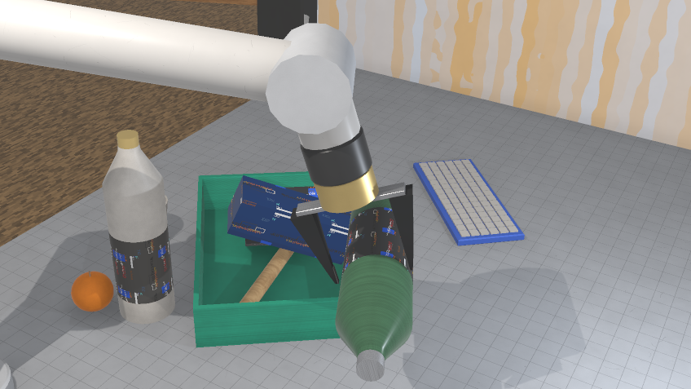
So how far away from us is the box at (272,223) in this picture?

About 129cm.

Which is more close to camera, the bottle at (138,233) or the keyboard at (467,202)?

The bottle.

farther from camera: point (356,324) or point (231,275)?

Point (231,275).

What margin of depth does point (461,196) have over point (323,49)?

About 79cm.

